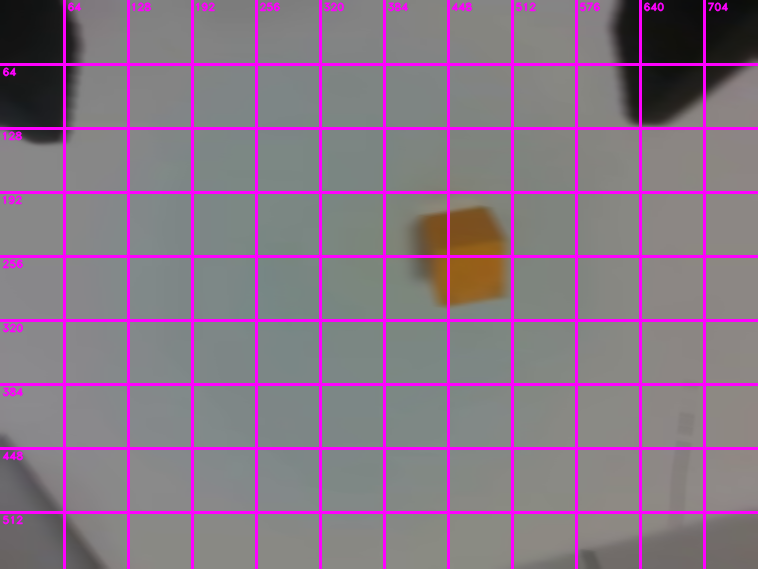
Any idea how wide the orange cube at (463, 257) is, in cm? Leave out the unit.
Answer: 3.5
